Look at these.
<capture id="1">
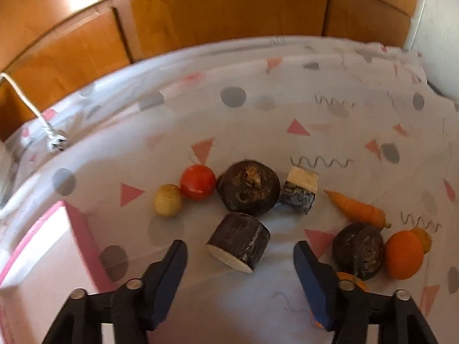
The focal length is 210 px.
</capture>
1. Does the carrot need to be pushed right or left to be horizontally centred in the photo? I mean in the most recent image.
left
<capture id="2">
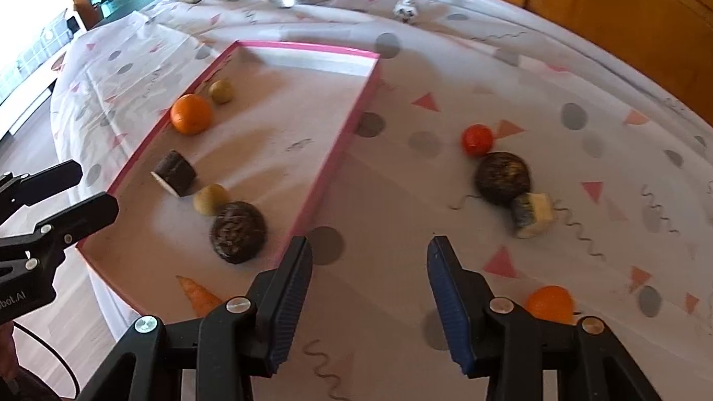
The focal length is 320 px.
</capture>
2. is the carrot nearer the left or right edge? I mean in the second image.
left
